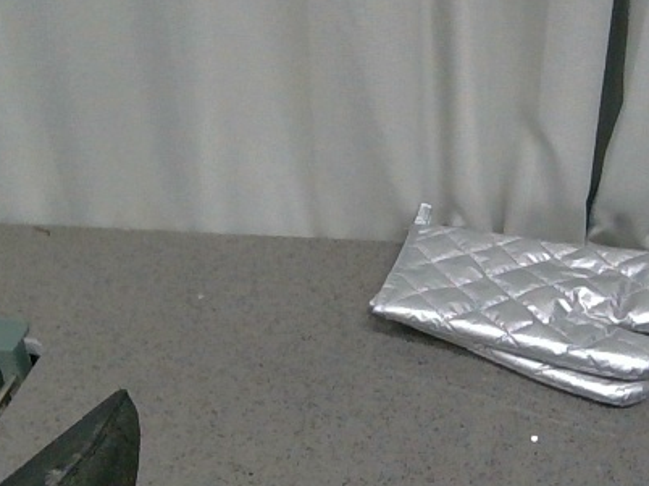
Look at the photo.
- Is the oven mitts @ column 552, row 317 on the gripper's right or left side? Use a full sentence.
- With respect to the fingers, the oven mitts @ column 552, row 317 is located on the right.
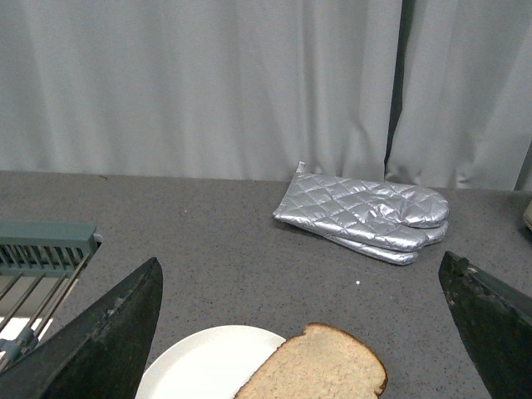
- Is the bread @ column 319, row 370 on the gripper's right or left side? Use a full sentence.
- With respect to the fingers, the bread @ column 319, row 370 is located on the right.
